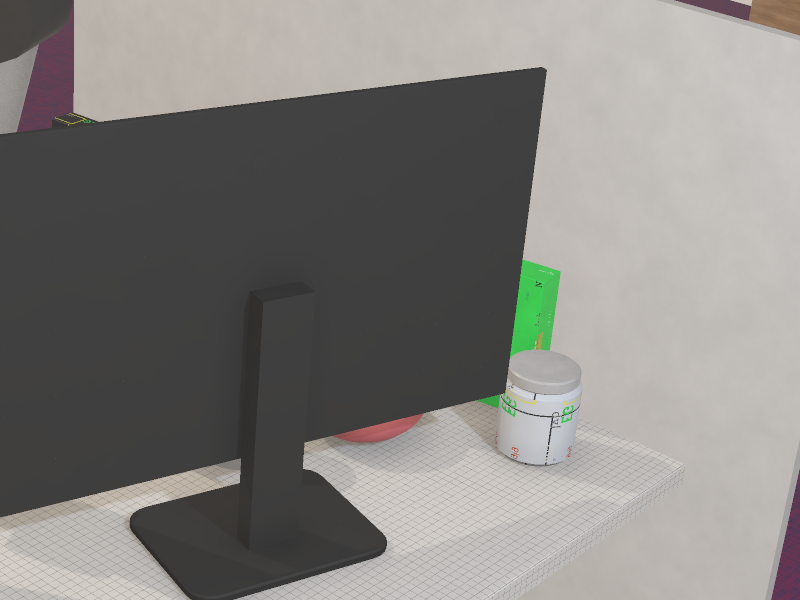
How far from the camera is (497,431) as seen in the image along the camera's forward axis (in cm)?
189.8

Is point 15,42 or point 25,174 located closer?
point 25,174

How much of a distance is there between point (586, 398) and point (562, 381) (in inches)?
20.24

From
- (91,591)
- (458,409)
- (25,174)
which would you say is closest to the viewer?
(25,174)

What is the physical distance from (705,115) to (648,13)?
5.69 inches

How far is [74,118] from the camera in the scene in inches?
89.24

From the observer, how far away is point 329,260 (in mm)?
1612

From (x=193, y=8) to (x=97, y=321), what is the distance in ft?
4.019

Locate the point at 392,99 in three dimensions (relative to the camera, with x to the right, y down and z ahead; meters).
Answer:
(-0.007, -0.184, 1.575)

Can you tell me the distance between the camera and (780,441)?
7.106 feet

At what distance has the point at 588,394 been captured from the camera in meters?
2.344

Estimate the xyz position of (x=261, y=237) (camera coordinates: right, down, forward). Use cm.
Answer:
(-12.6, -5.7, 155.7)

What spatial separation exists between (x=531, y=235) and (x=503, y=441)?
510 mm

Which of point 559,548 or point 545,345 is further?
point 545,345

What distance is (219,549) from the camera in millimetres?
1669

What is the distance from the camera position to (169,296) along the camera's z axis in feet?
5.014

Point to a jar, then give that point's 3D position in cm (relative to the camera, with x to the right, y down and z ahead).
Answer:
(539, 408), at (15.0, 11.7, 184.5)

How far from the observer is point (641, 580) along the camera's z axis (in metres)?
2.378
